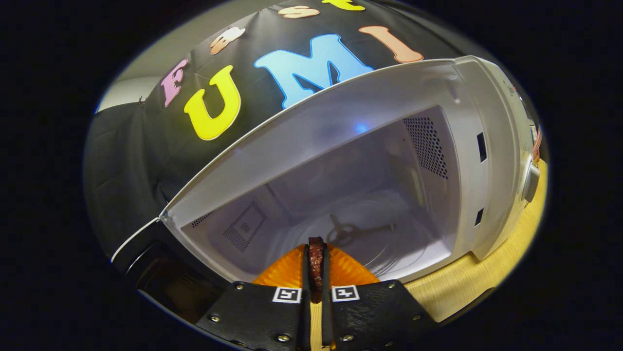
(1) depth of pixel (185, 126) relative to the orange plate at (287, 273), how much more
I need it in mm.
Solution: 387 millimetres
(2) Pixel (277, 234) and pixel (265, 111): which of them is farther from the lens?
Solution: pixel (265, 111)
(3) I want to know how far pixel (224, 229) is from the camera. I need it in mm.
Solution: 188 millimetres
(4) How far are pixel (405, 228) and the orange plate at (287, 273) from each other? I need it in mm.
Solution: 170 millimetres
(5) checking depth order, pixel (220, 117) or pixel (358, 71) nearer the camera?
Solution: pixel (358, 71)
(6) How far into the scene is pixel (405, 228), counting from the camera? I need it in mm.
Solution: 184 millimetres
